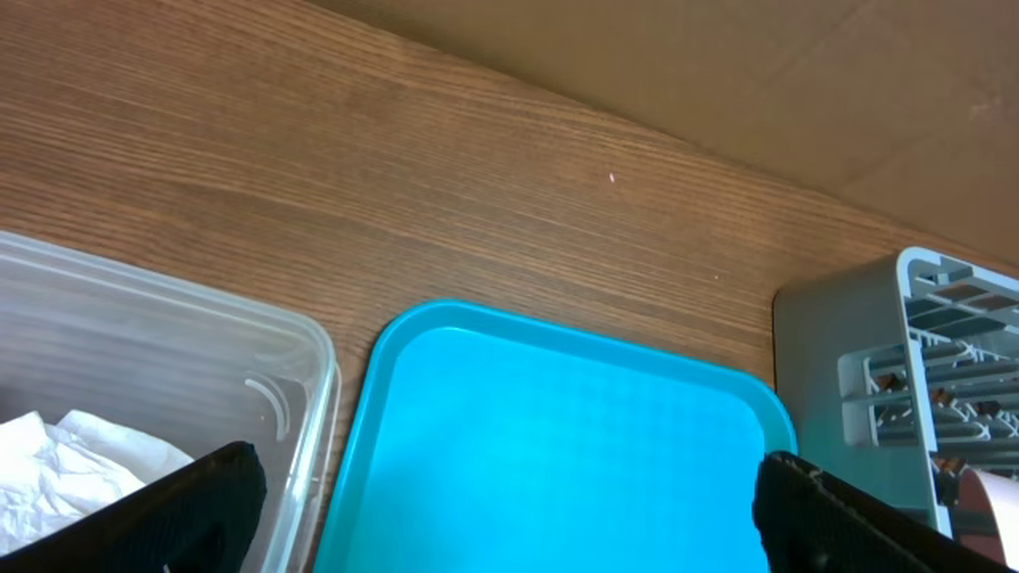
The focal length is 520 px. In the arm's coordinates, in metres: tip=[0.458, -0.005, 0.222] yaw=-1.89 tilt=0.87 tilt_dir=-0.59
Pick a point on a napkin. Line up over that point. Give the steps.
Napkin: at (64, 468)
Going straight down, the gripper lands at: (386, 480)
Gap right in the picture ≈ -0.134 m
Gap up in the picture ≈ 0.001 m
Picture right, in the arm's axes = (cos(yaw), sin(yaw)) = (cos(-1.89), sin(-1.89)) = (-0.314, -0.949)
Picture up, in the arm's axes = (-sin(yaw), cos(yaw)) = (0.949, -0.314)
Move = gap right * picture right + gap up * picture up = -0.134 * (-0.314, -0.949) + 0.001 * (0.949, -0.314) = (0.043, 0.127) m
New position = tip + move = (0.458, -0.005) + (0.043, 0.127) = (0.501, 0.122) m
Length of the move = sqrt(0.043^2 + 0.127^2) = 0.134 m
Lined up before moving (within 0.02 m)? 0.134 >= 0.02, so no
